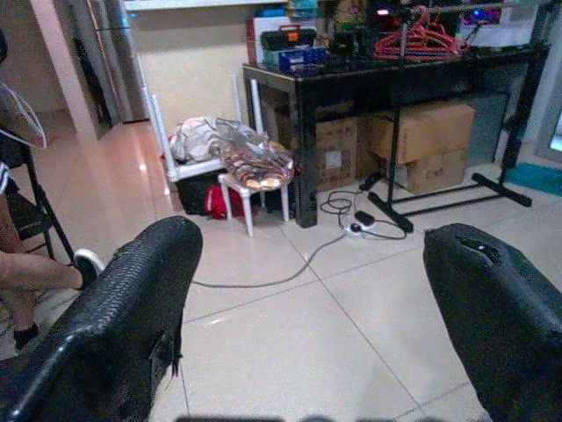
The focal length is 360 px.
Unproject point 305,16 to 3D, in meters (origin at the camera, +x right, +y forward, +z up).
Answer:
(0.097, 1.777, 0.960)

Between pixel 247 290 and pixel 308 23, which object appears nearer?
pixel 247 290

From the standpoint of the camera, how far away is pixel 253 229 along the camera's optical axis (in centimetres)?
170.0

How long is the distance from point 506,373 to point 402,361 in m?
1.107

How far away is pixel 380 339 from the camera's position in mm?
1119

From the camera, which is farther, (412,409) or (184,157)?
(184,157)

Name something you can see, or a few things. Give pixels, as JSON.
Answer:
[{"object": "black table", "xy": [369, 87]}]

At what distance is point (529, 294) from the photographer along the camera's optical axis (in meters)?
0.066

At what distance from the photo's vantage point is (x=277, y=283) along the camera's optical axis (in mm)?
1368

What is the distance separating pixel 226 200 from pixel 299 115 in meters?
0.550

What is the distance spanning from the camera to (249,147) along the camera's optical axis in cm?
145.8

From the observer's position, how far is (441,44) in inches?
54.02

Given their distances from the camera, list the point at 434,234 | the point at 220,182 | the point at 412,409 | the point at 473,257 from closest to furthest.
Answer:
the point at 473,257 < the point at 434,234 < the point at 412,409 < the point at 220,182

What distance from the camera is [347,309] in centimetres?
123.1

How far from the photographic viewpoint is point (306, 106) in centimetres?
143.9

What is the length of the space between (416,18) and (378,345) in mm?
1201

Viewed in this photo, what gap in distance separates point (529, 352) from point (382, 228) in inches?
63.94

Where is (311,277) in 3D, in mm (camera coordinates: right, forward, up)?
(99, 1385, -259)
